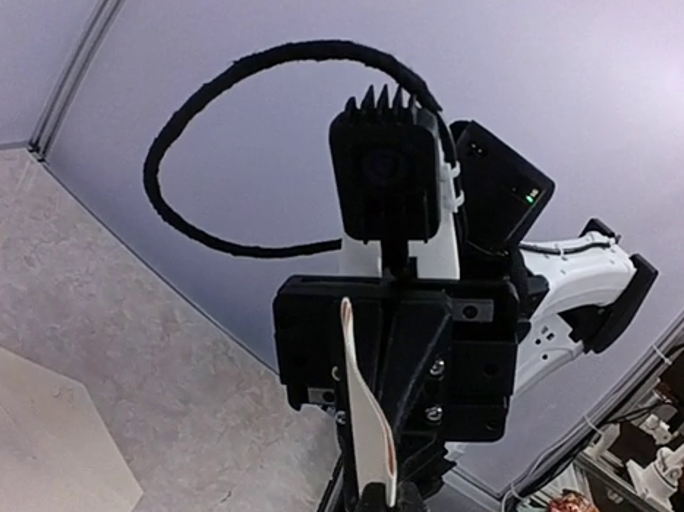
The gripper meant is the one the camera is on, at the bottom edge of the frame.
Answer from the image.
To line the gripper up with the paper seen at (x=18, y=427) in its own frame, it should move 33.3 centimetres left and 22.6 centimetres down.
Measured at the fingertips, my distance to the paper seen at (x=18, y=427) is 44.9 centimetres.
